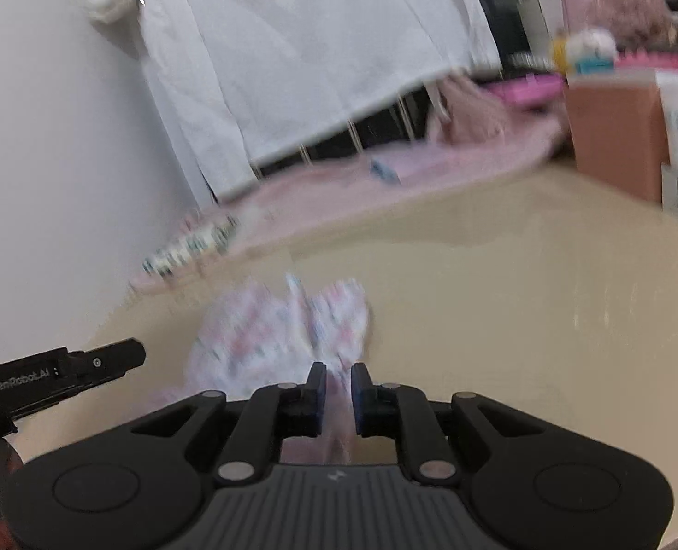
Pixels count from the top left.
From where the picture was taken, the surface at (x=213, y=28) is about 0.612 metres away.
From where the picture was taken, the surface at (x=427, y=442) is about 0.065 metres away.
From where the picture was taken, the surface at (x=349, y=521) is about 0.044 metres away.
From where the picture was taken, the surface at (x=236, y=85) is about 0.680 metres away.
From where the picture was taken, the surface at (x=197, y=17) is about 0.596 metres away.
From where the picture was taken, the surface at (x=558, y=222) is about 0.301 metres away.
